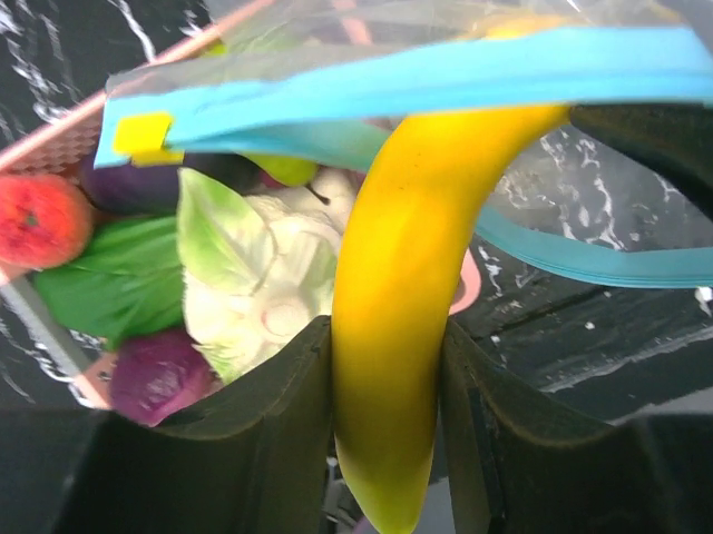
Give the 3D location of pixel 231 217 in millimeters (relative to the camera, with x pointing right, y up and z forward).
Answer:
(-68, 27, 268)

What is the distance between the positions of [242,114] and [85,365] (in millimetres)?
332

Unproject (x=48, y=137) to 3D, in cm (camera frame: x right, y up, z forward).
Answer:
(-18.3, 7.7, 30.0)

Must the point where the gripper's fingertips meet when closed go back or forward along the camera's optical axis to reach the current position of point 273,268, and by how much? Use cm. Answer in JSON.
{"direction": "forward", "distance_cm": 11.9}

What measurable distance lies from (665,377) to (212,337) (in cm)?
36.1

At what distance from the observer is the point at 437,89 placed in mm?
77

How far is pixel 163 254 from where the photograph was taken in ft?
1.101

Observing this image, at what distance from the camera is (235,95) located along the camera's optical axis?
0.099m

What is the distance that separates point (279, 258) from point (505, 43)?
20.6 cm

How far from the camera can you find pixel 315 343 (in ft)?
0.386

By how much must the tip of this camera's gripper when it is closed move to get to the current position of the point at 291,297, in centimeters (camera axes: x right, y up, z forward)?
(-4.4, 0.3, 11.5)

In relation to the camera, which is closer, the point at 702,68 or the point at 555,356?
the point at 702,68

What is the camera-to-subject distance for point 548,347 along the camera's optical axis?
0.394m

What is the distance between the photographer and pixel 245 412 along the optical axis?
78mm

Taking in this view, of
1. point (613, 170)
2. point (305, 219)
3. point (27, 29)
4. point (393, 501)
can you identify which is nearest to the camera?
point (393, 501)

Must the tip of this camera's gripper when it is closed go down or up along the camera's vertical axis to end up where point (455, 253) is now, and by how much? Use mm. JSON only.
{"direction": "up", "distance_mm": 22}

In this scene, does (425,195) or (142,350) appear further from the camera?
(142,350)

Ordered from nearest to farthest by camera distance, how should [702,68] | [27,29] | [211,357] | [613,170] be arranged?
1. [702,68]
2. [211,357]
3. [613,170]
4. [27,29]

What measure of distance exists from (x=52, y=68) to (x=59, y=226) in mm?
135

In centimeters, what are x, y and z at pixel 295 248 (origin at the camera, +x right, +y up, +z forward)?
(-3.3, 1.0, 26.8)

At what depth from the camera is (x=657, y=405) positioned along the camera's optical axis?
15.49 inches

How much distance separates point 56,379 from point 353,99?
495 millimetres

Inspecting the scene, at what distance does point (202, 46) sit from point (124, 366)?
0.723ft

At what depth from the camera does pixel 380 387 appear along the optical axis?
0.121 m

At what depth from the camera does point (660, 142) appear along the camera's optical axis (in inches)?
3.56

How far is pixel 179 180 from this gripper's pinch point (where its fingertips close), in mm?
206

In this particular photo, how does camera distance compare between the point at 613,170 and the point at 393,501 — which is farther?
the point at 613,170
